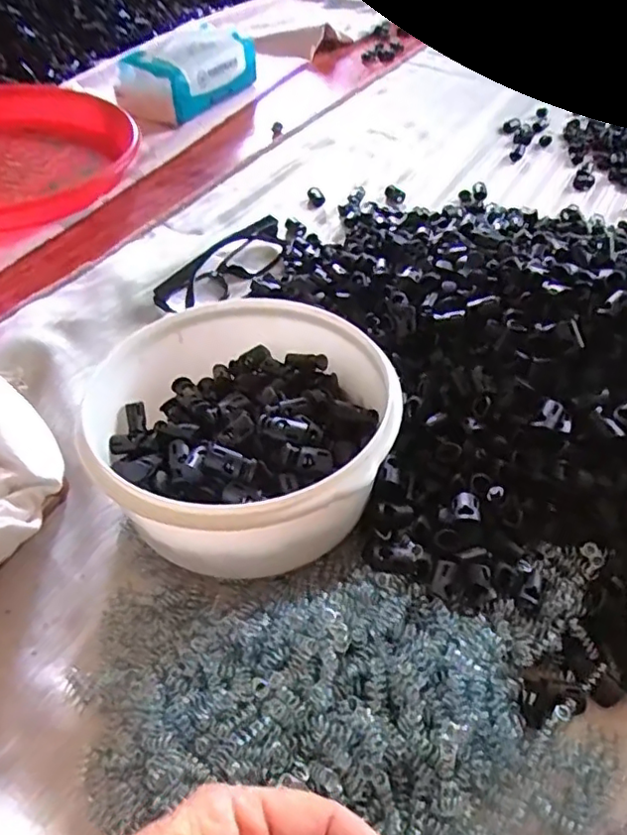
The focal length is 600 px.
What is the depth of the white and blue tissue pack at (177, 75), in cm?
70.3
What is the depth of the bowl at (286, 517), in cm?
33.6
